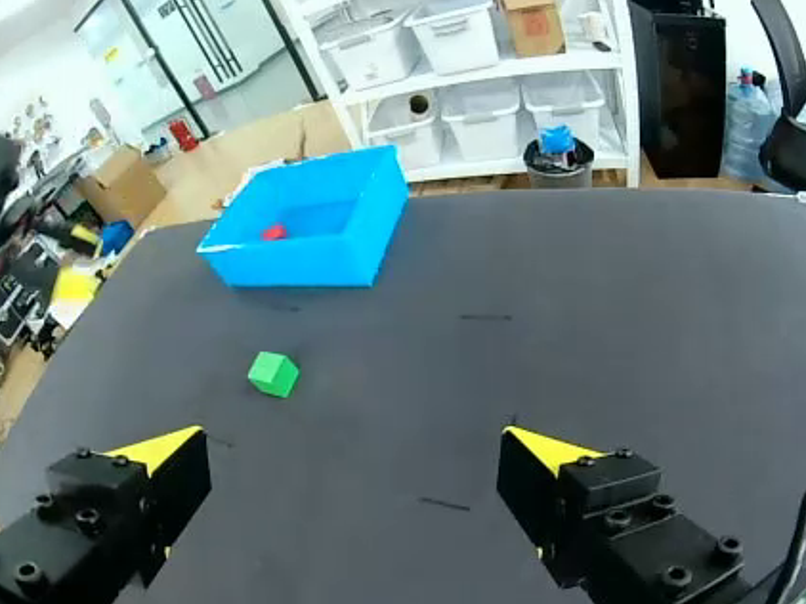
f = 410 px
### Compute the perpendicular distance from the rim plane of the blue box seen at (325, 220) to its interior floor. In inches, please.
2.7

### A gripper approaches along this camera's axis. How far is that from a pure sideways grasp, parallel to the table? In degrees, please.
45

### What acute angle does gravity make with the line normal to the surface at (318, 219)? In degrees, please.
2

